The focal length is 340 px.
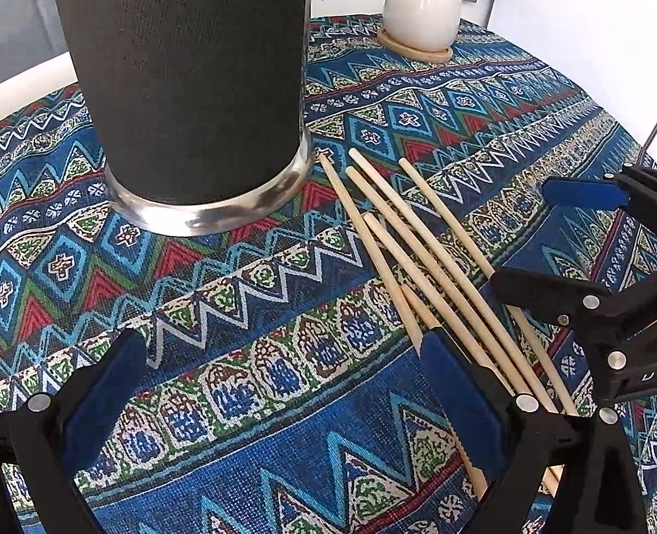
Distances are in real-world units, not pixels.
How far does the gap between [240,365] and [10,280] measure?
0.122 meters

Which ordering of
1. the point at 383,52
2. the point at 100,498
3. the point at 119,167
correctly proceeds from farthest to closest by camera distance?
the point at 383,52, the point at 119,167, the point at 100,498

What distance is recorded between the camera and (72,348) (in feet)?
0.342

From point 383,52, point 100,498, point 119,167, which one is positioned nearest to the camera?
point 100,498

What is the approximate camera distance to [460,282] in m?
0.144

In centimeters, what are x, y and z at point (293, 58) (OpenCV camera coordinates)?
(-1.1, -7.8, 11.1)

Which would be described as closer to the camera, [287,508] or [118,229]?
[287,508]

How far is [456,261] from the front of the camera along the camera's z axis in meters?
0.153

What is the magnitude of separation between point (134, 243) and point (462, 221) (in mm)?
159

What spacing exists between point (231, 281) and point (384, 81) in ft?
0.651

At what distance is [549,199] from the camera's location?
0.180 metres

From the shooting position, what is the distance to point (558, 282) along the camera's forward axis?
0.111m

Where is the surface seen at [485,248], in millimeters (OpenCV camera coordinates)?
(79, -7, 159)

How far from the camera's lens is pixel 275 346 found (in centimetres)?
12.1

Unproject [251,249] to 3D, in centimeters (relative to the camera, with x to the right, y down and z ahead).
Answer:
(-3.2, -0.7, 14.1)

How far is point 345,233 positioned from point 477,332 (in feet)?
0.238

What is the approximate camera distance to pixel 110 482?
0.271 ft

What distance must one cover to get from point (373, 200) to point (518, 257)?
83mm

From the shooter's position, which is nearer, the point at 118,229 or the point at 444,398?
the point at 444,398

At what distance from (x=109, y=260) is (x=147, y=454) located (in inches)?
3.34

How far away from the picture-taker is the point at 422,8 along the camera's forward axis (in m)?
0.236

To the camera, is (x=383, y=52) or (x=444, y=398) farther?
(x=383, y=52)

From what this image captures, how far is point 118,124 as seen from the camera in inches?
4.02
